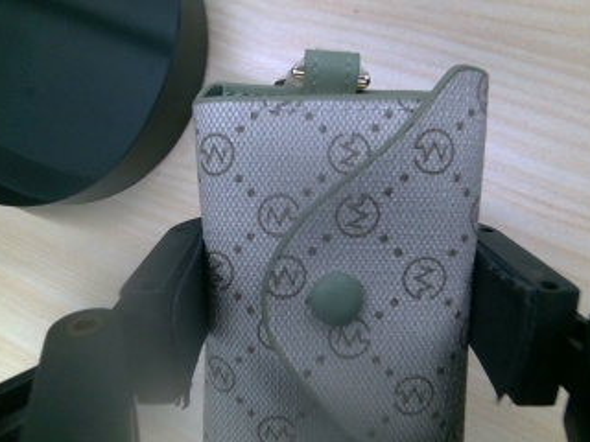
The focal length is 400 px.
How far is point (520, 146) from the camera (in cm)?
16.1
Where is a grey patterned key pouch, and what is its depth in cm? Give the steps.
Location: (340, 168)
Endpoints: (207, 246), (474, 246)
Size in the image = 474 - 207 = 267 px
Actual size: about 5.3 cm
Depth = focal length * actual size / size in the image = 400 * 5.3 / 267 = 7.9 cm
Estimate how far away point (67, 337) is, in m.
0.062
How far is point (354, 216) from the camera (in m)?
0.075
